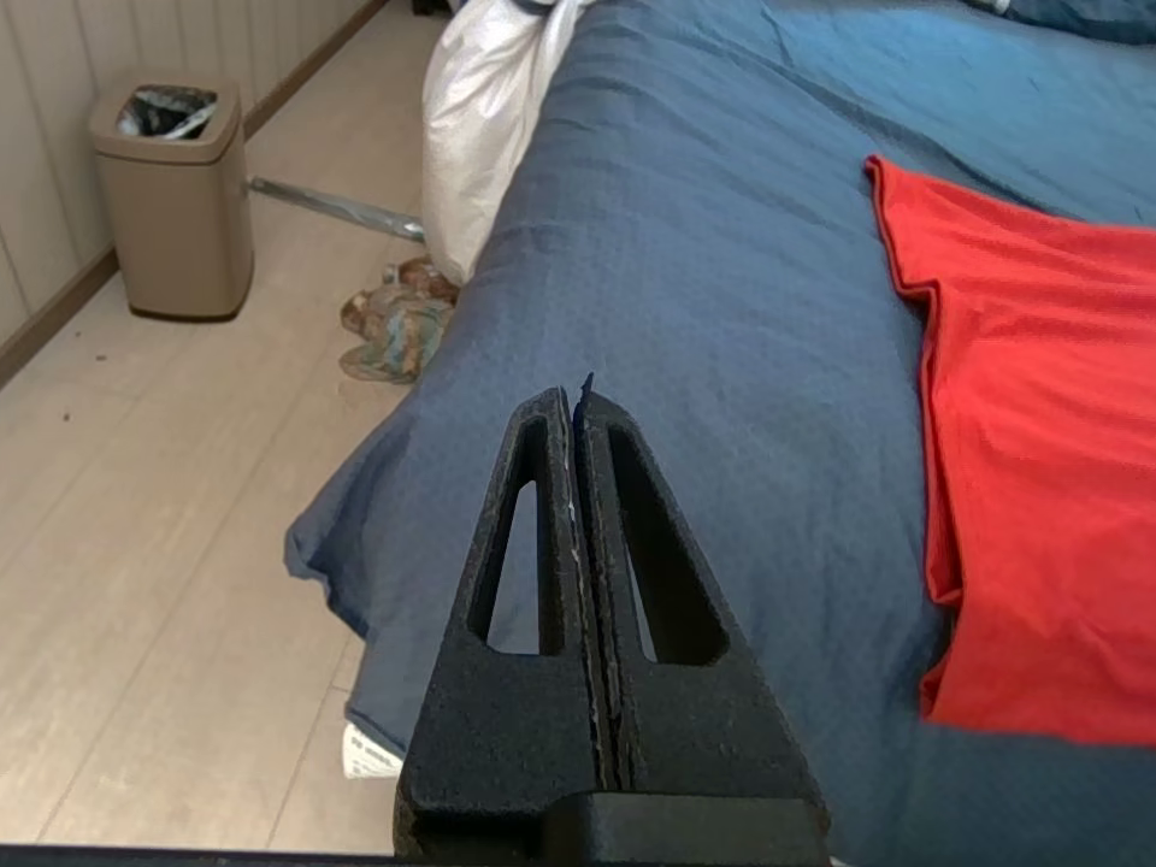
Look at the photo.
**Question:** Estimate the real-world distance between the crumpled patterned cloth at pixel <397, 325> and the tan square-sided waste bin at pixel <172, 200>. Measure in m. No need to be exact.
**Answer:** ~0.33 meters

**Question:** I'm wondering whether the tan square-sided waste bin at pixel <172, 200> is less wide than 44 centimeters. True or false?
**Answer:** true

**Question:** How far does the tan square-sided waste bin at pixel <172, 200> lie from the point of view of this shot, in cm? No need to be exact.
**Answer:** ~99 centimeters

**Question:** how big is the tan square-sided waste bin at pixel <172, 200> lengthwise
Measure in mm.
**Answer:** ~324 millimeters

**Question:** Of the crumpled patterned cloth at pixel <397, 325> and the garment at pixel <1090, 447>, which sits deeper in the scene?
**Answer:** the crumpled patterned cloth

